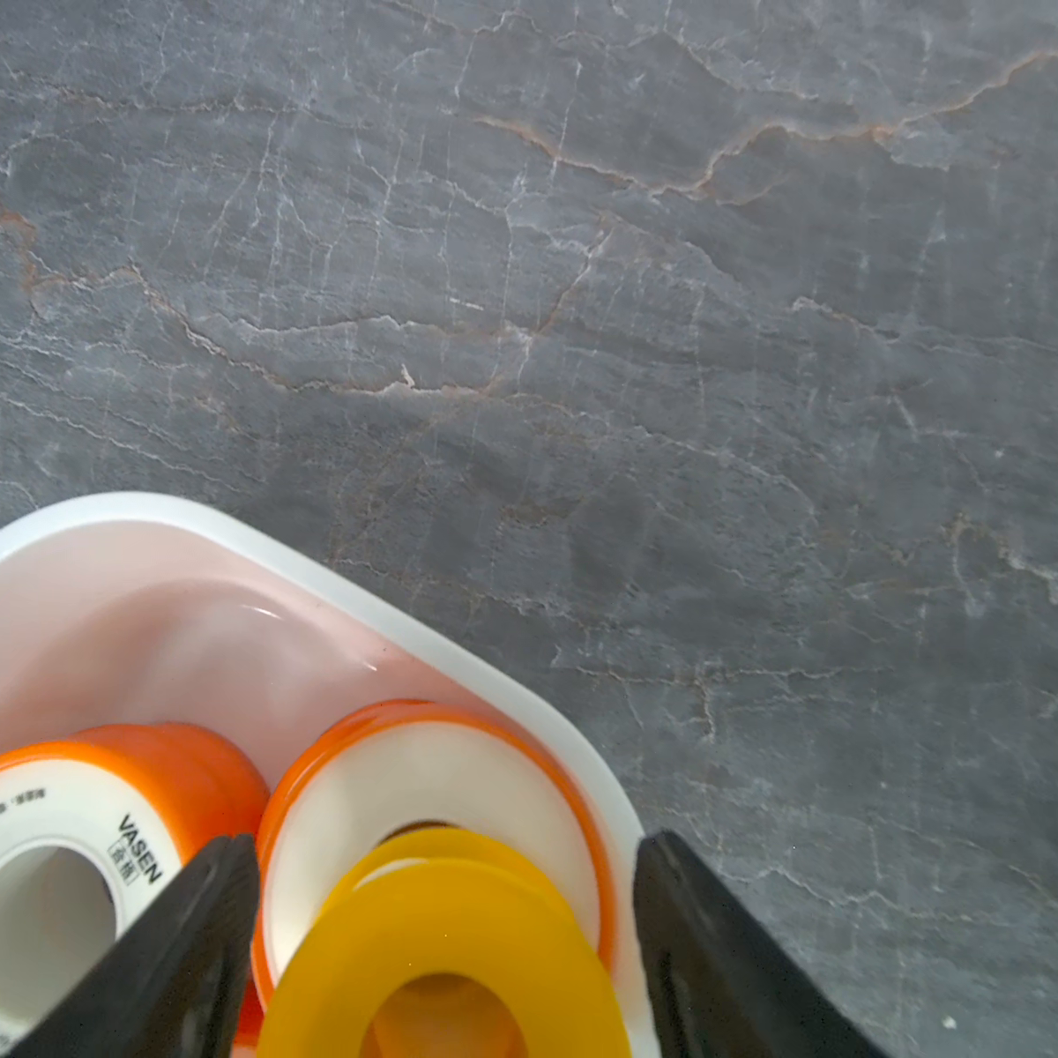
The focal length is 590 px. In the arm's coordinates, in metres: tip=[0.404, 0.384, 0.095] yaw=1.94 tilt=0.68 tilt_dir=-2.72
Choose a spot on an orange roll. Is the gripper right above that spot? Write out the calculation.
Orange roll: at (420, 760)
Spot straight below the gripper: (447, 863)
Gap right in the image ≈ -0.006 m
Gap up in the image ≈ 0.012 m
Image right, in the arm's axes = (cos(yaw), sin(yaw)) = (cos(1.94), sin(1.94)) = (-0.361, 0.933)
Image up, in the arm's axes = (-sin(yaw), cos(yaw)) = (-0.933, -0.361)
Move = gap right × image right + gap up × image up = -0.006 × (-0.361, 0.933) + 0.012 × (-0.933, -0.361) = (-0.009, -0.010) m
Goal = tip + move = (0.404, 0.384) + (-0.009, -0.010) = (0.395, 0.374) m
Length of the move = √((-0.009)² + (-0.010)²) = 0.013 m
Lined up (within 0.02 m)? 0.013 < 0.02, so yes
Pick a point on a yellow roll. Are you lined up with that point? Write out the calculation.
Yellow roll: at (440, 951)
Spot straight below the gripper: (447, 863)
Gap right in the image ≈ 0.000 m
Gap up in the image ≈ -0.012 m
Image right, in the arm's axes = (cos(yaw), sin(yaw)) = (cos(1.94), sin(1.94)) = (-0.361, 0.933)
Image up, in the arm's axes = (-sin(yaw), cos(yaw)) = (-0.933, -0.361)
Move = gap right × image right + gap up × image up = 0.000 × (-0.361, 0.933) + (-0.012) × (-0.933, -0.361) = (0.011, 0.004) m
Goal = tip + move = (0.404, 0.384) + (0.011, 0.004) = (0.415, 0.388) m
Length of the move = √(0.011² + 0.004²) = 0.012 m
Lined up (within 0.02 m)? 0.012 < 0.02, so yes
